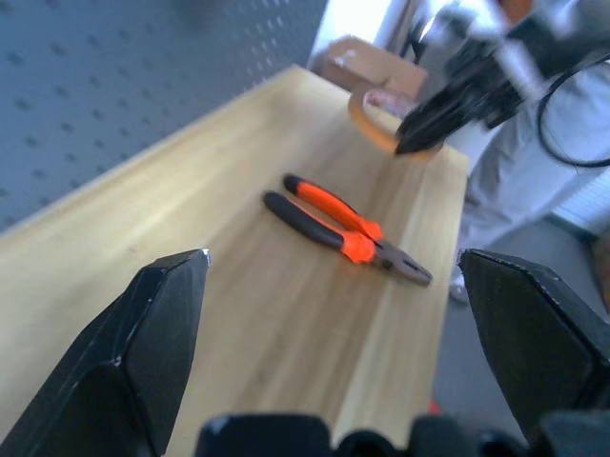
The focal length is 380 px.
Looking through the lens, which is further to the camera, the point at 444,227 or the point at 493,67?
the point at 444,227

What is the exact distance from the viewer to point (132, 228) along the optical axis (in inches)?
10.57

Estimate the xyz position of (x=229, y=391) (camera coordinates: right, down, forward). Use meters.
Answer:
(-0.044, 0.094, 0.217)

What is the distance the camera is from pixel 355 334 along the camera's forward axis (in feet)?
0.88

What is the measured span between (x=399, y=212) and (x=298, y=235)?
4.82 inches

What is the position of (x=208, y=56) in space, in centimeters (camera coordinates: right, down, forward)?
(-8.6, -15.6, 33.3)

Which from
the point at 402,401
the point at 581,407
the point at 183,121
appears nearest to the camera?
the point at 581,407

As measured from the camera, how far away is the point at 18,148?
0.692 ft

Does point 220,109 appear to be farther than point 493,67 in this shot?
Yes

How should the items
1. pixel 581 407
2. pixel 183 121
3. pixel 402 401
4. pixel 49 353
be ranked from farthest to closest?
1. pixel 183 121
2. pixel 402 401
3. pixel 49 353
4. pixel 581 407

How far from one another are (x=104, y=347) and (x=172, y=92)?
0.30 meters

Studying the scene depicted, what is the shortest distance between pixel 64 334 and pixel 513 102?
13.75 inches

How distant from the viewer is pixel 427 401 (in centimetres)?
24.9

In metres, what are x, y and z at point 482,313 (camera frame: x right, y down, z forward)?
(0.044, 0.021, 0.093)

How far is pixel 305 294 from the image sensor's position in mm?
279

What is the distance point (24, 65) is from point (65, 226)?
104 mm

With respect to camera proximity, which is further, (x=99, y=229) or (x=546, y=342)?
(x=99, y=229)

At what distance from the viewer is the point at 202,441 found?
0.151ft

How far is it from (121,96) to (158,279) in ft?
0.77

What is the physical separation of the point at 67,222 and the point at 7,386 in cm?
10.9

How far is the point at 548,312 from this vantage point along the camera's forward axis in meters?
0.07

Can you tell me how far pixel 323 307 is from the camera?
0.908 feet

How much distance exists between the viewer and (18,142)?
0.21 metres
